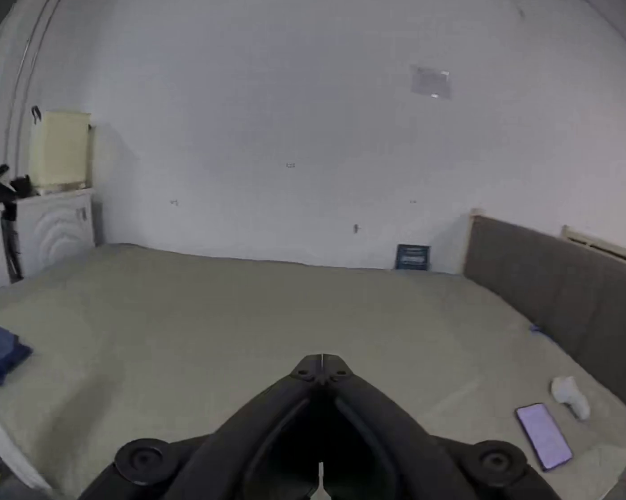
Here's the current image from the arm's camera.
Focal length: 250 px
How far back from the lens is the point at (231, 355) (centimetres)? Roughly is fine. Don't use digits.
fifty-one centimetres
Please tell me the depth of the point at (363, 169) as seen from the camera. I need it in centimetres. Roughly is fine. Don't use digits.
one hundred fourteen centimetres
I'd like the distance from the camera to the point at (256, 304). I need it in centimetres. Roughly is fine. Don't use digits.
seventy-six centimetres
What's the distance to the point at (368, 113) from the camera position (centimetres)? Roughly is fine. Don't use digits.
one hundred seven centimetres
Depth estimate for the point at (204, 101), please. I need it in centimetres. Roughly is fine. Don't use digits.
one hundred ten centimetres
